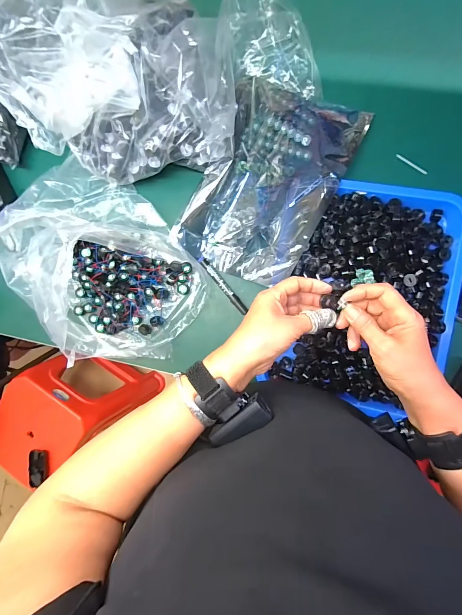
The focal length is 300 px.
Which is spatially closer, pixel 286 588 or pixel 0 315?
pixel 286 588

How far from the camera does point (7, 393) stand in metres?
0.963

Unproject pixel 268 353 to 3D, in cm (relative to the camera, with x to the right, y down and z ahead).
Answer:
(3.8, 4.6, 30.0)

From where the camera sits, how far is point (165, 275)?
55.9 centimetres

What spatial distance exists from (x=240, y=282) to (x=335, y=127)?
0.310 metres

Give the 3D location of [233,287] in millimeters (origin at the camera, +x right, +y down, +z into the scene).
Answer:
(5, -37, 552)

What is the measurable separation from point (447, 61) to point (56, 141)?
73.7 cm

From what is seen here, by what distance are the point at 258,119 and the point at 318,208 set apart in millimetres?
188

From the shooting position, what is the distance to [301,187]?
0.503m

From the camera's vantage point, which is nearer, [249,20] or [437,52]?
[249,20]

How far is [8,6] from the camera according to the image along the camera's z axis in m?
0.426

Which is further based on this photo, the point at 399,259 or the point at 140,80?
the point at 399,259

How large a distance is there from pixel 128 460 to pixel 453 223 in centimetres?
58.5

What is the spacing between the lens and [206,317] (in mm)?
569

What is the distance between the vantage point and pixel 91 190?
1.915 feet

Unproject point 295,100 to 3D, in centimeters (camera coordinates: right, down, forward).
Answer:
(10.7, -34.3, 49.3)

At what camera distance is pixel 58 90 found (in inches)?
15.84

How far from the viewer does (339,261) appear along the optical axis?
50.8cm

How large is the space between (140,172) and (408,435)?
0.568m

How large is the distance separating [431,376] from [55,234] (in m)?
0.505

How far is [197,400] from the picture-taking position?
0.942ft

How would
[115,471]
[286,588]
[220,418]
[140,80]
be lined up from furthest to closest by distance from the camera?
[140,80] > [220,418] > [115,471] > [286,588]

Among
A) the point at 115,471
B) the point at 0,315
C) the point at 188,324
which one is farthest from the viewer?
the point at 0,315
